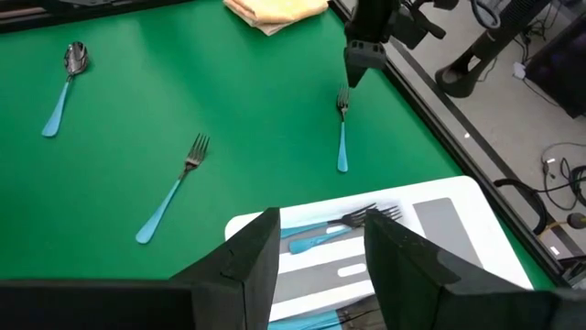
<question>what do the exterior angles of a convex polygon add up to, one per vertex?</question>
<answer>They always add up to 360 degrees.</answer>
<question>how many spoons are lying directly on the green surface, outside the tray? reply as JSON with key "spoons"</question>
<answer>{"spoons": 1}</answer>
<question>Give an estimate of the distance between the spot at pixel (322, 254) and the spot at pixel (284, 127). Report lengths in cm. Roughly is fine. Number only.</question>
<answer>21</answer>
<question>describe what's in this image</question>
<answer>A black gripper is over a green table with blue-handled forks and a spoon, a white and grey utensil tray, and a folded yellow-orange cloth.</answer>
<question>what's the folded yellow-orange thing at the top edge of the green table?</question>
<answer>a folded cloth</answer>
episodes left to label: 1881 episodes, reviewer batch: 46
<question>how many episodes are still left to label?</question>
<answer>1881 episodes</answer>
